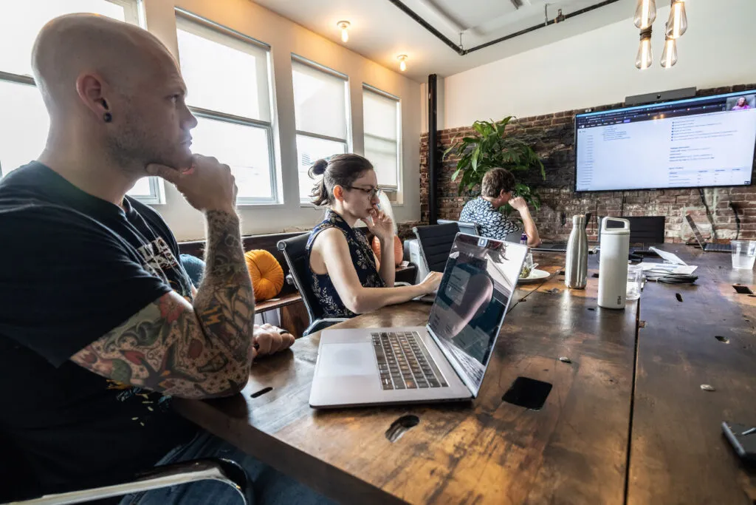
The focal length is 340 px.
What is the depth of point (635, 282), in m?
1.283
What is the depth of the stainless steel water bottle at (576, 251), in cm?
140.8
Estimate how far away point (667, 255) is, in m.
1.852
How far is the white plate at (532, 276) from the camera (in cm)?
158.6
